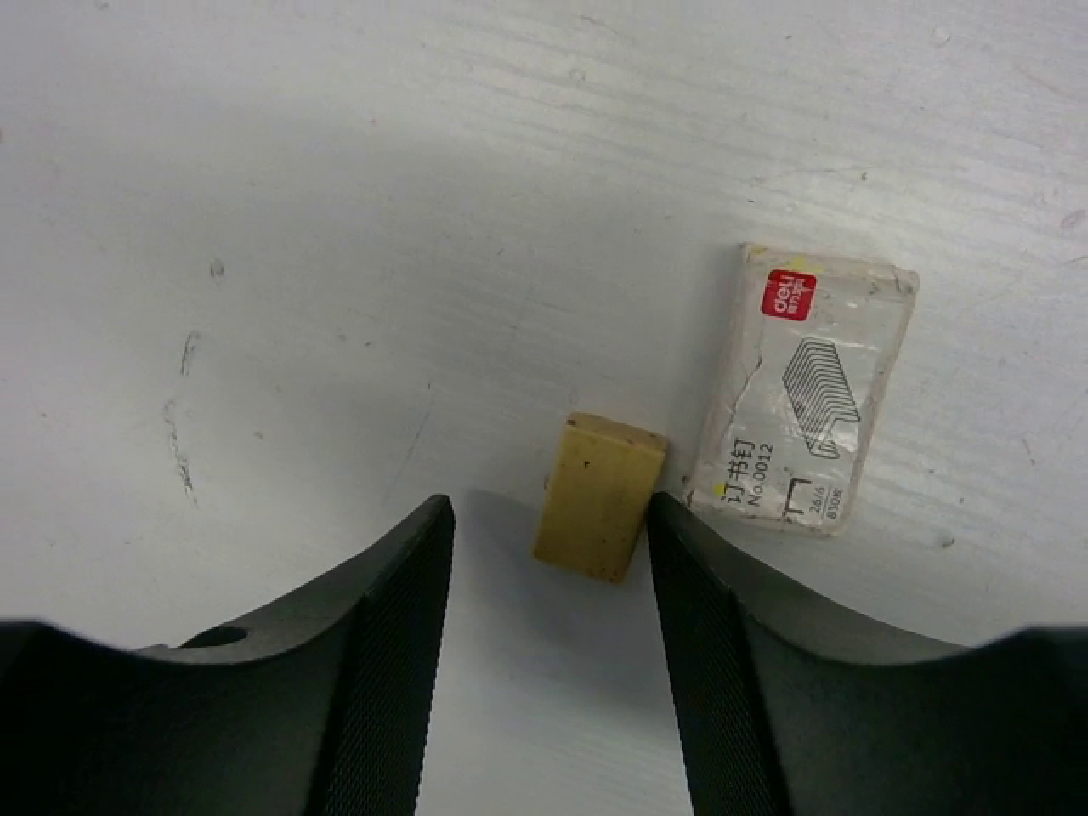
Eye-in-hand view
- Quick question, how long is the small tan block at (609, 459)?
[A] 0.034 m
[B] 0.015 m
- [A]
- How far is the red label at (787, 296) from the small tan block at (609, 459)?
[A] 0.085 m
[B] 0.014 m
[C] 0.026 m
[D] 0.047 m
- [D]
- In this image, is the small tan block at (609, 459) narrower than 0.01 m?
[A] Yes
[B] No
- [B]
